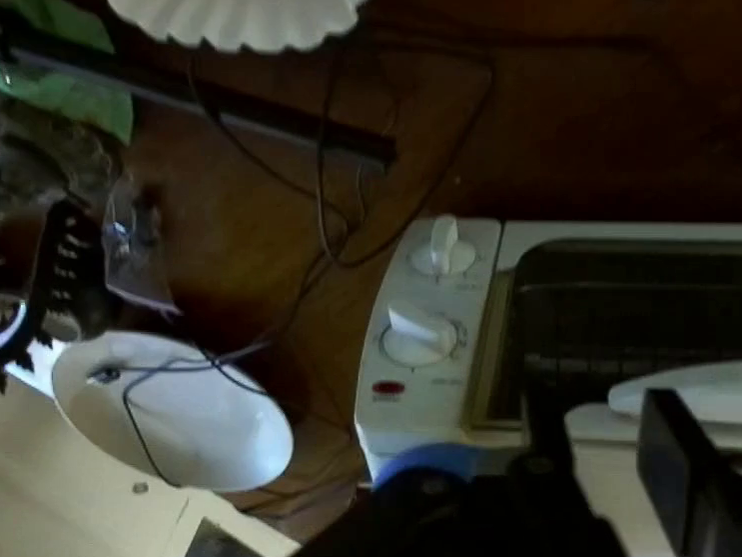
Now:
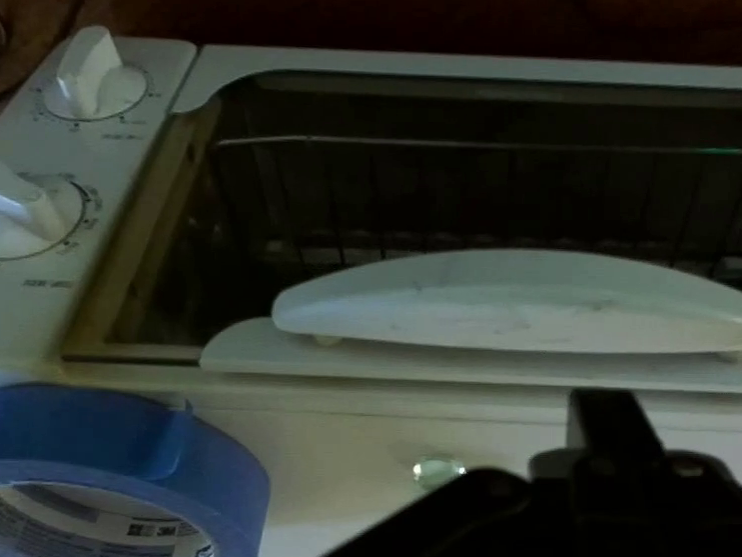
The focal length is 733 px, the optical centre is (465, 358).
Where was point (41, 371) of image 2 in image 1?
[452, 435]
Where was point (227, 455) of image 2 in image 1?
hidden
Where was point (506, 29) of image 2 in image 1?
[719, 202]
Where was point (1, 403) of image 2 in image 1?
[431, 455]
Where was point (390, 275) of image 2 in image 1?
[691, 376]
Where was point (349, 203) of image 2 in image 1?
[599, 327]
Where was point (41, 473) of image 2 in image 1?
hidden
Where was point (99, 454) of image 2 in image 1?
hidden
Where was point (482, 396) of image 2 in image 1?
out of view
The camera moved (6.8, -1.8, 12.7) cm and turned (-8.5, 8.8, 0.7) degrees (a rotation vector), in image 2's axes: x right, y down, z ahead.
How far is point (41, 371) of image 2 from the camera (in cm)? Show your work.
Same point in image 1: (452, 435)
Lens distortion: small
With the camera's turn undone = (452, 435) rotated by (8.5, -8.8, -0.7) degrees = (339, 327)
Shift in x = 339 - 41 = 298 px
Pixels from centre = 339 - 465 = -126 px
Depth = (focal length · move right - pixels from centre · move ahead) / shift = (733 · 6.8 - (-126) · 12.7) / 298 = (4984.4 - (-1600.2)) / 298 = 6584.6 / 298 = 22.1 cm
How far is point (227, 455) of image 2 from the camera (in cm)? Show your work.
Same point in image 1: hidden, so can't triangulate
Estimated depth ≈ 23.8 cm
